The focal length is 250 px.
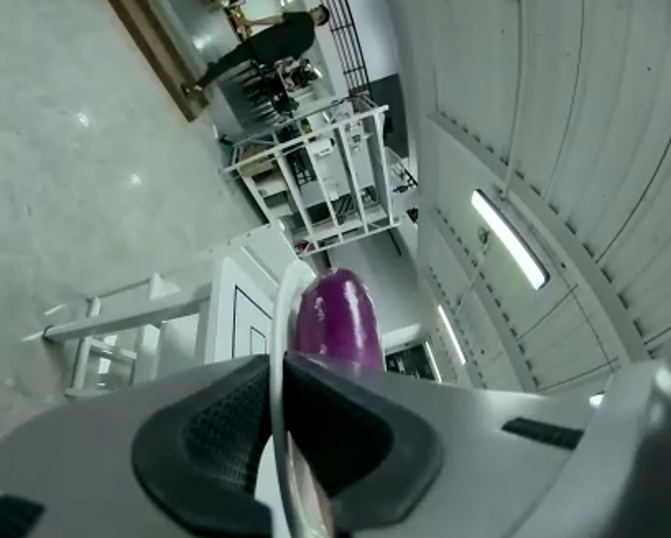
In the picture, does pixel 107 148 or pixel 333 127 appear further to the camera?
pixel 333 127

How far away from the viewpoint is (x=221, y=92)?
2286 millimetres

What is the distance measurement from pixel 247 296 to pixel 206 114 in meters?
3.007

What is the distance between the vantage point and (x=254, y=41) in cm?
170.6

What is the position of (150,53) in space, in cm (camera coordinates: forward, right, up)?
(128.2, -151.8, 188.3)

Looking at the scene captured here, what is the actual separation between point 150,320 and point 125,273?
29.39 inches

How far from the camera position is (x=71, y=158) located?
66.1 centimetres

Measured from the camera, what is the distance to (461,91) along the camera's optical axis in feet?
7.984

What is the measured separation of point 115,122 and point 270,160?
5.687 ft

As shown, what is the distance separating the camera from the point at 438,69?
2.571 metres

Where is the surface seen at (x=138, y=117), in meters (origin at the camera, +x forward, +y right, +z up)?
(1.177, -1.326, 1.048)

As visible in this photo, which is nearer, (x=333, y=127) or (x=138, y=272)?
(x=138, y=272)

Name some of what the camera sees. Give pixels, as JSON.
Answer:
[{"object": "eggplant", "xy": [336, 316]}]

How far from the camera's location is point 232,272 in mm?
463

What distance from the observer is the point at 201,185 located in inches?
75.67

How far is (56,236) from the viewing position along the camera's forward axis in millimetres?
583

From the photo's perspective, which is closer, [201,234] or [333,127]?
[201,234]

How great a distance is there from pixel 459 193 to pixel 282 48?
3.028 metres
